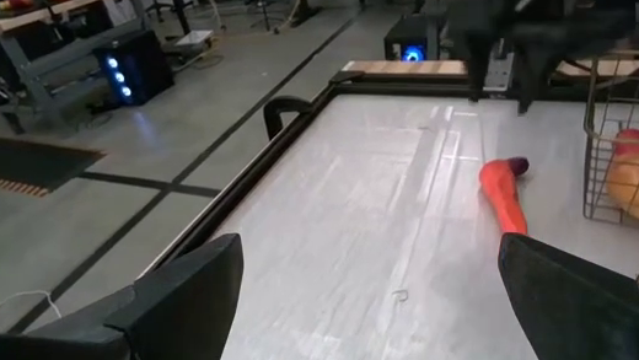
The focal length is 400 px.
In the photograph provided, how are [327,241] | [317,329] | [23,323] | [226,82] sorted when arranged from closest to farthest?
1. [317,329]
2. [327,241]
3. [23,323]
4. [226,82]

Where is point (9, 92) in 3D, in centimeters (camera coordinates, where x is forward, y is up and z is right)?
(293.5, 62.9, -223.7)

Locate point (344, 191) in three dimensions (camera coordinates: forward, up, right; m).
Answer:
(0.543, -0.015, 0.035)

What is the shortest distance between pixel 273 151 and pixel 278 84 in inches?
97.52

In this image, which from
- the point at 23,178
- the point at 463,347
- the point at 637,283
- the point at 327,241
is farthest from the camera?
the point at 23,178

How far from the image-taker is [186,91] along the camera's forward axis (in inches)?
127.02

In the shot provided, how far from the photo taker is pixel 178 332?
0.242ft

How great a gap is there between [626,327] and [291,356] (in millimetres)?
333

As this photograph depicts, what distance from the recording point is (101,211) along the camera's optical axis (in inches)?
80.03

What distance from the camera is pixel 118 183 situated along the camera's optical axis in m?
2.234

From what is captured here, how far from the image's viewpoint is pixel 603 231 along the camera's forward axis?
401 millimetres

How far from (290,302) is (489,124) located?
417mm

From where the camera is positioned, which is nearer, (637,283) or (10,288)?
(637,283)

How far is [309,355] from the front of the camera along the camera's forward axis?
13.99 inches

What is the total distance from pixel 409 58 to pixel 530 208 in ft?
6.230

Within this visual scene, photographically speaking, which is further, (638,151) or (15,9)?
(15,9)

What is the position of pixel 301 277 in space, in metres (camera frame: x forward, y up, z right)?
(0.433, -0.106, -0.019)

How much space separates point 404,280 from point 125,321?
1.208ft

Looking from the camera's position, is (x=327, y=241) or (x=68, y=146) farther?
(x=68, y=146)

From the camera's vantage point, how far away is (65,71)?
3.043 m

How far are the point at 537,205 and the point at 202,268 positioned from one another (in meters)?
0.460

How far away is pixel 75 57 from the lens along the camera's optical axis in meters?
2.939

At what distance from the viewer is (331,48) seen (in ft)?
11.352
